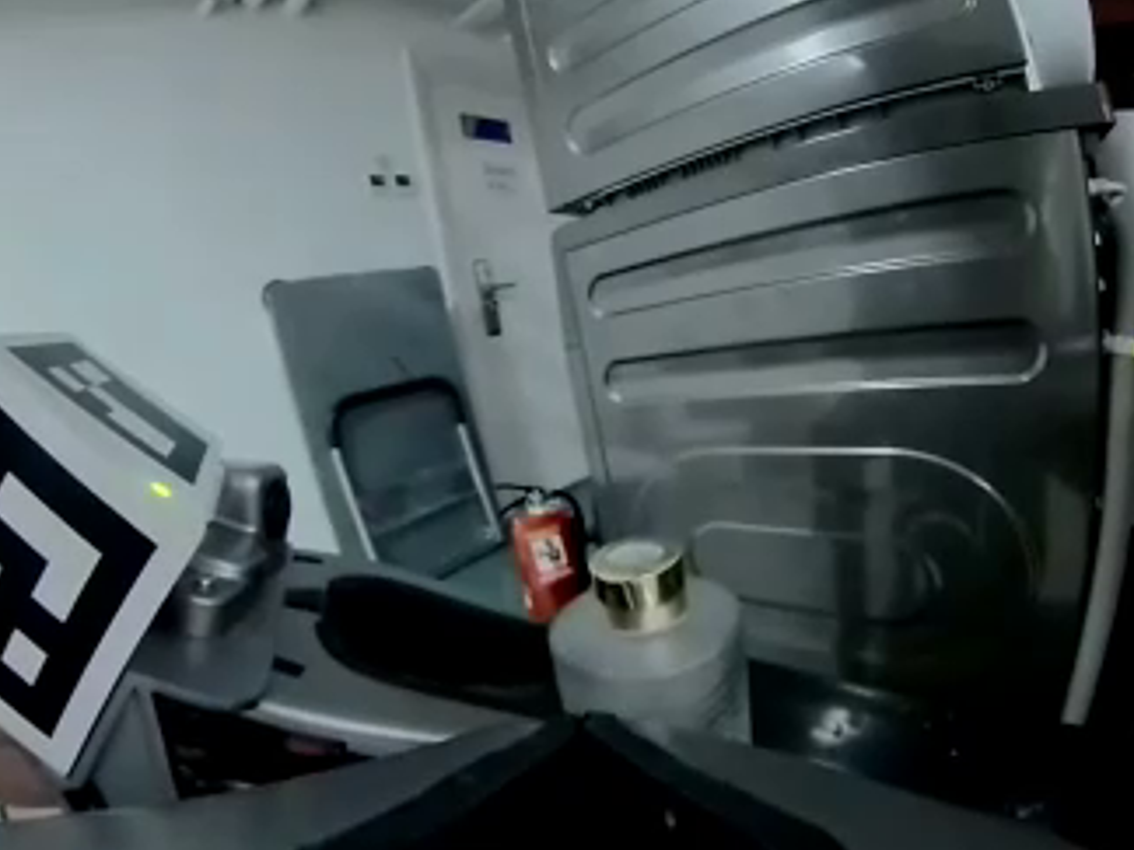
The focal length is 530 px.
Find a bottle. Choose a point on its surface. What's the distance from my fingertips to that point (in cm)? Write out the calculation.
Where the fingertips would meet: pixel (545, 711), depth ≈ 10.7 cm
Bottle: pixel (645, 652), depth ≈ 15.0 cm
Forward = object depth - fingertip depth = 15.0 - 10.7 = 4.3 cm
Right of the fingertips ≈ 2.7 cm
Down from the fingertips ≈ 0.3 cm
Total distance = √(forward² + right² + down²) = √(4.3² + 2.7² + 0.3²) = 5.1 cm
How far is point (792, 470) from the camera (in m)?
0.46
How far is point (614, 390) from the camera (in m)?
0.56
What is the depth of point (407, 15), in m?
1.80
